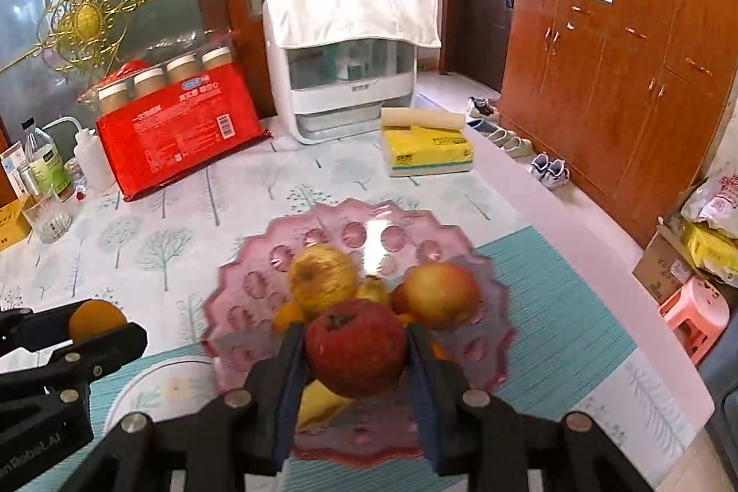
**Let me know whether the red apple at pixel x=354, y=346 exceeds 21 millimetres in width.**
yes

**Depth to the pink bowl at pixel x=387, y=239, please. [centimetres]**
~39.3 centimetres

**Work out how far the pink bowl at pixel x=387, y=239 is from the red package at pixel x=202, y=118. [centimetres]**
~39.7 centimetres

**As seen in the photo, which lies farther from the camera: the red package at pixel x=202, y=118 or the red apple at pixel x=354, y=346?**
the red package

